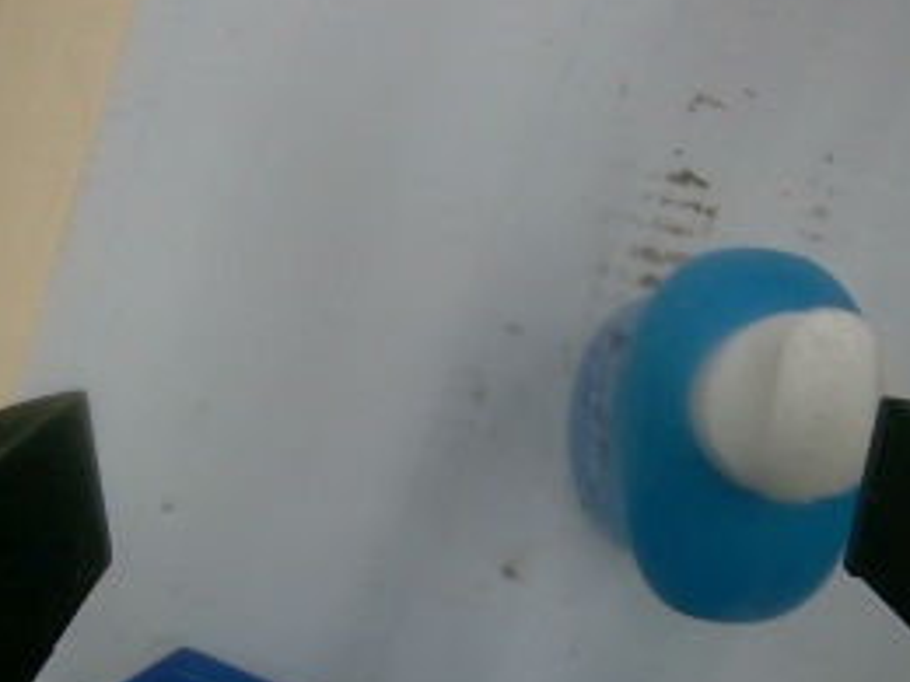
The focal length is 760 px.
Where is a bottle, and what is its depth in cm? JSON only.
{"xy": [729, 368], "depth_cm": 13.2}
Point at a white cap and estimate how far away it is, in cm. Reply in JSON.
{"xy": [789, 389], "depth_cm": 12.4}
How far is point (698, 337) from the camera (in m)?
0.15
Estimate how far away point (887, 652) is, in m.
0.30
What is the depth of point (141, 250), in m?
0.35
